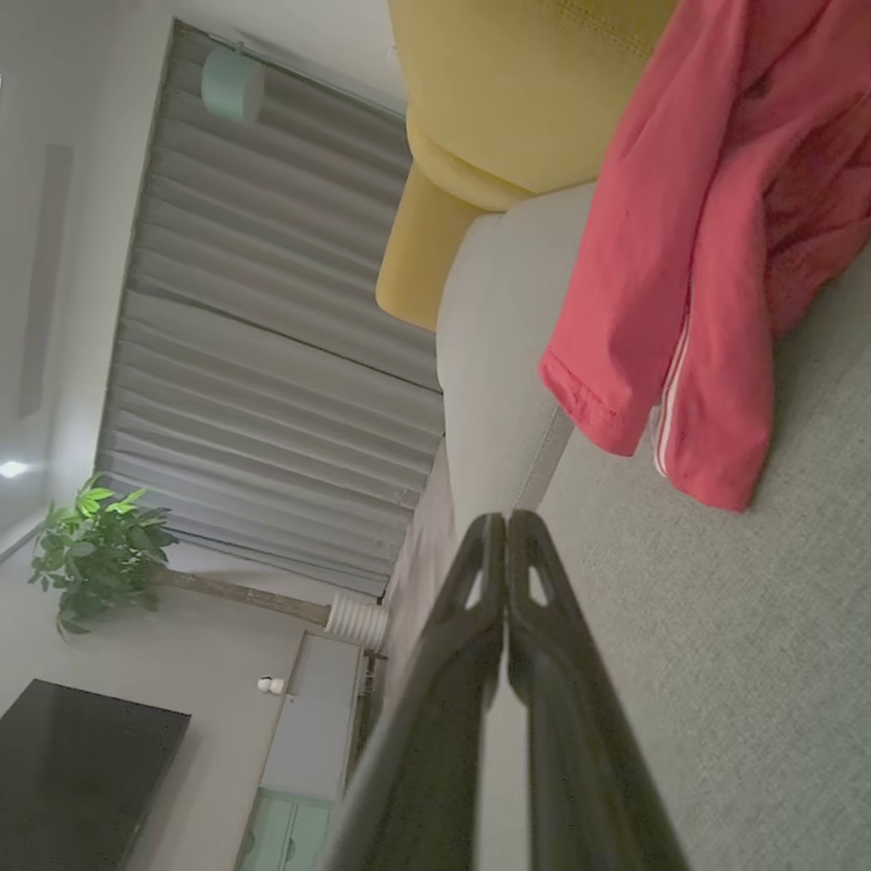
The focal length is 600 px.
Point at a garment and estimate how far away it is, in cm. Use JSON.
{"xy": [728, 229], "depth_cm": 19.6}
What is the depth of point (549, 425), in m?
0.655
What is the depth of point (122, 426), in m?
3.786
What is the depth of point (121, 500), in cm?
345.1
